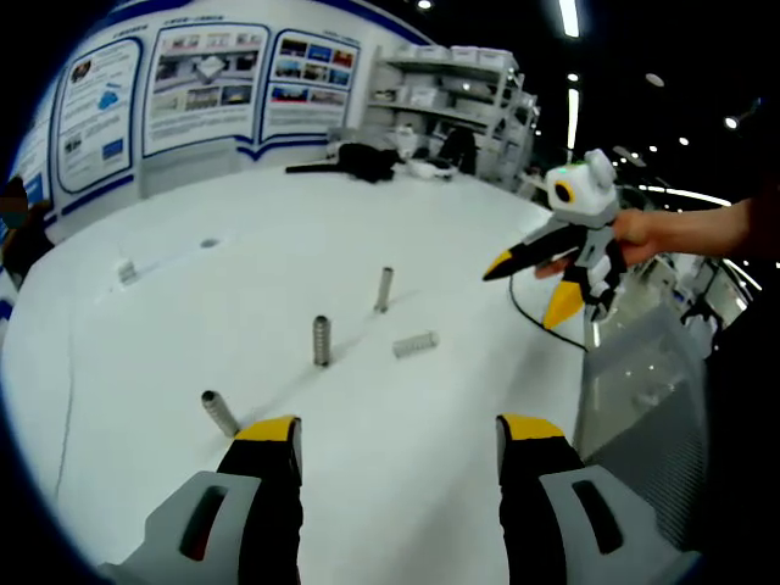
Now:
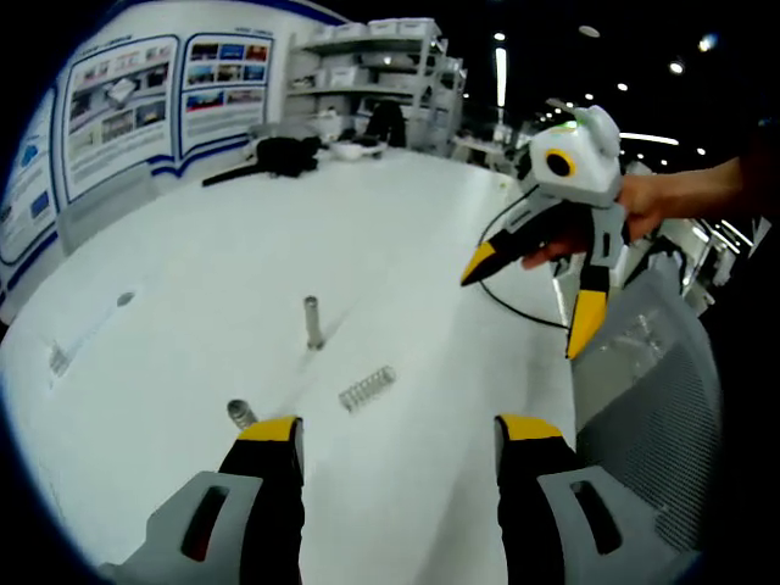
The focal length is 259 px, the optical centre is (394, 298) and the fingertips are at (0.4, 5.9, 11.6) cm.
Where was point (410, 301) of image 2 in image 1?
[456, 296]
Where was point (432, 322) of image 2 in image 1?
[469, 313]
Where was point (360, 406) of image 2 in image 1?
[406, 357]
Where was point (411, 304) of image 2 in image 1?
[456, 298]
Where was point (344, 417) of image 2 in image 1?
[392, 363]
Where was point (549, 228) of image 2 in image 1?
[558, 246]
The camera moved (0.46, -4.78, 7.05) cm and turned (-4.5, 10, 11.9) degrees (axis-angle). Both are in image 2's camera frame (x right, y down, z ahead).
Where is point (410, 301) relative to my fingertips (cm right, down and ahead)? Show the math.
Match in image 1: (456, 296)
Lens distortion: small
With the camera's turn undone = (456, 296) rotated by (4.5, -10, -11.9) degrees = (406, 268)
Shift in y = 268 - 301 = -33 px
Pixels from centre = 268 - 298 = -30 px
Depth = (focal length * move down - pixels from centre * move ahead) / shift = (259 * (-4.78) - (-30) * 7.05) / (-33) = (-1238.02 - (-211.5)) / (-33) = -1026.52 / (-33) = 31.1 cm
Right of the camera = (x - centre x) * depth / focal length = (410 - 394) * 31.1 / 259 = 1.9 cm
Down from the camera = (y - centre y) * depth / focal length = (301 - 298) * 31.1 / 259 = 0.4 cm
From the fingertips = (right, down, depth) - fingertips = (1.9, 0.4, 31.1) - (0.4, 5.9, 11.6) = (1.5, -5.5, 19.5) cm
Between the fingers? no
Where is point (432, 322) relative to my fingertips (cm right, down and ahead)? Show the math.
Match in image 1: (469, 313)
Lens distortion: small
With the camera's turn undone = (469, 313) rotated by (4.5, -10, -11.9) degrees = (422, 282)
Shift in y = 282 - 322 = -40 px
Pixels from centre = 282 - 298 = -16 px
Depth = (focal length * move down - pixels from centre * move ahead) / shift = (259 * (-4.78) - (-16) * 7.05) / (-40) = (-1238.02 - (-112.8)) / (-40) = -1125.22 / (-40) = 28.1 cm
Right of the camera = (x - centre x) * depth / focal length = (432 - 394) * 28.1 / 259 = 4.1 cm
Down from the camera = (y - centre y) * depth / focal length = (322 - 298) * 28.1 / 259 = 2.6 cm
From the fingertips = (right, down, depth) - fingertips = (4.1, 2.6, 28.1) - (0.4, 5.9, 11.6) = (3.7, -3.3, 16.5) cm
Between the fingers? no
